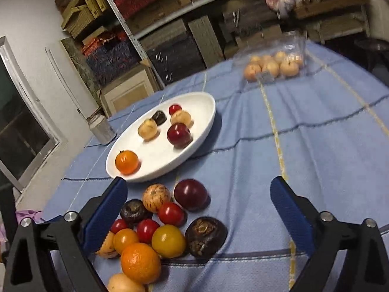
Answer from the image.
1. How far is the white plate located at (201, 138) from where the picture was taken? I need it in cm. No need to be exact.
27cm
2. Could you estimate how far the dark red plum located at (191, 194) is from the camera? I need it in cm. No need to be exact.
20cm
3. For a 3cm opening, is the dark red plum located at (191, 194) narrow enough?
no
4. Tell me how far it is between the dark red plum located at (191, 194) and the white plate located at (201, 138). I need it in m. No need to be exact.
0.10m
